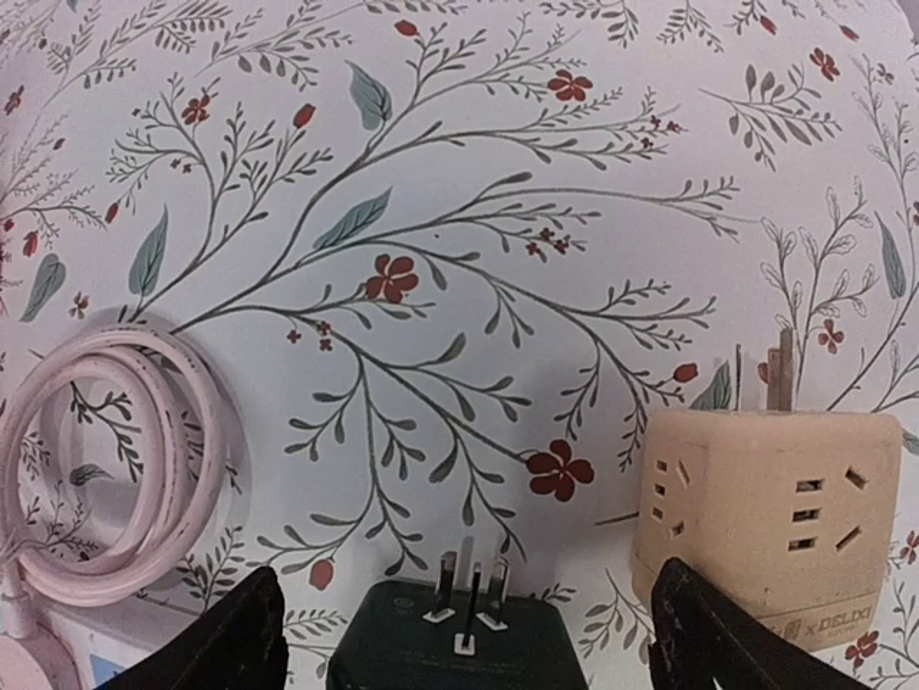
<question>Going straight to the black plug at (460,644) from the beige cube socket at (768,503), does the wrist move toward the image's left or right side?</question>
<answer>Left</answer>
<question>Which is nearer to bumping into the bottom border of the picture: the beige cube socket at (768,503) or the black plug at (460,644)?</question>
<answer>The black plug</answer>
